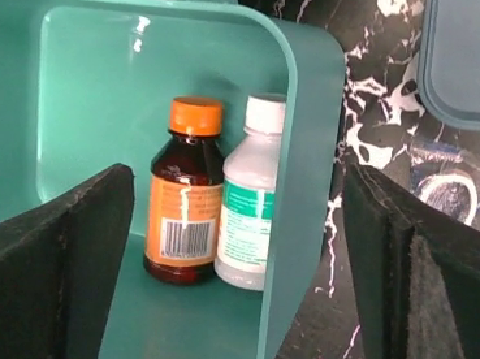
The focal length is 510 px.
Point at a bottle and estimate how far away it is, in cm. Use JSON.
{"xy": [187, 169], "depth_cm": 27.0}
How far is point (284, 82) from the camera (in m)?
0.288
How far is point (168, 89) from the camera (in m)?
0.313
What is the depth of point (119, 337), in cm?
22.6
